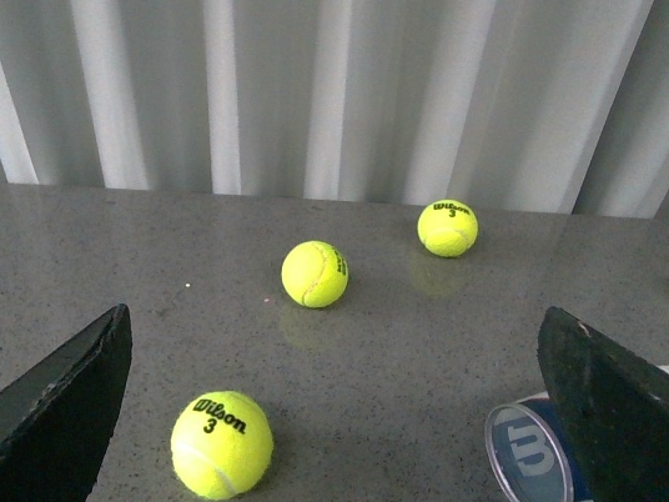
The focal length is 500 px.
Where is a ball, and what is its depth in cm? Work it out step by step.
Location: (224, 445)
Endpoints: (184, 482), (259, 407)
Apparent span = sqrt((259 - 184)**2 + (482 - 407)**2) = 106 px
Physical span ~ 6.5 cm
Depth = focal length * physical span / apparent span = 500 * 6.5 / 106 = 30.7 cm
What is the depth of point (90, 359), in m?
0.081
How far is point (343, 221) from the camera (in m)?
0.665
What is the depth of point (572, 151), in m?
0.657
